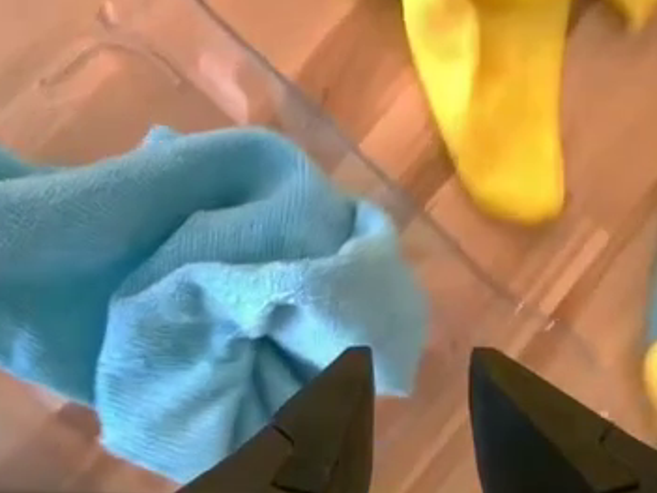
1. Tell me how far the end effector's fingertips are from the teal towel seen at 145,287. Use cm.
Around 14.8 cm
